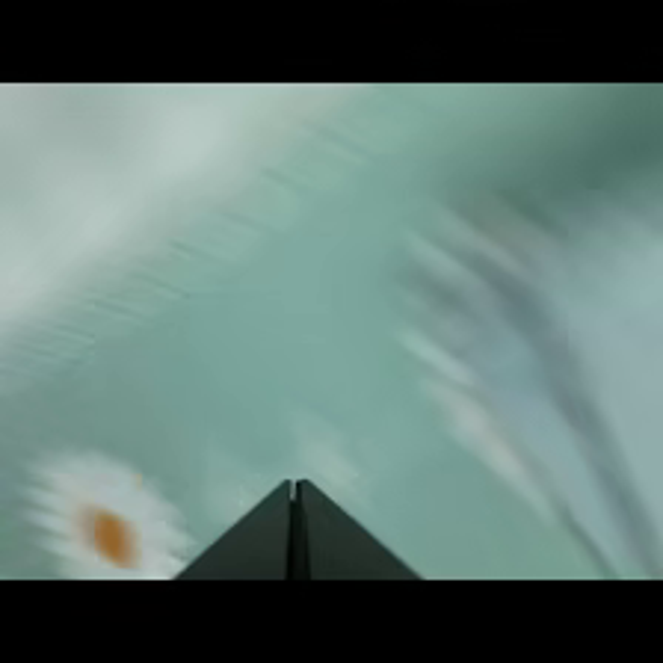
Give the depth of the point at (480, 297) relative to the camera. -> 34.9 centimetres or so.
i need the depth for the point at (469, 507) -> Approximately 38.5 centimetres.
At what distance from the camera does the point at (300, 235) appear? -> That's 37.2 centimetres.
Estimate the distance from the camera to the point at (332, 315). -> It's roughly 38.2 centimetres from the lens.
